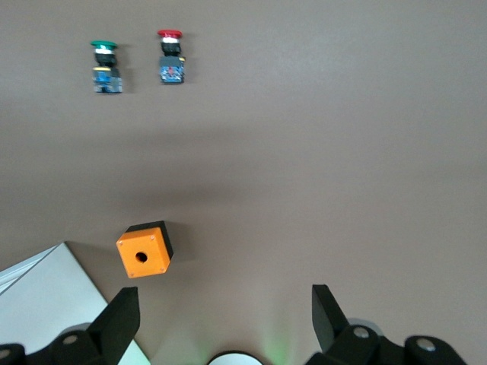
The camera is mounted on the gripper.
[request] What is the true 3D distance from the red cap at x=171, y=33 to the orange box at x=144, y=247?
[reply] roughly 35.9 cm
[request] The orange box less wide than 20 cm? Return a boolean.
[reply] True
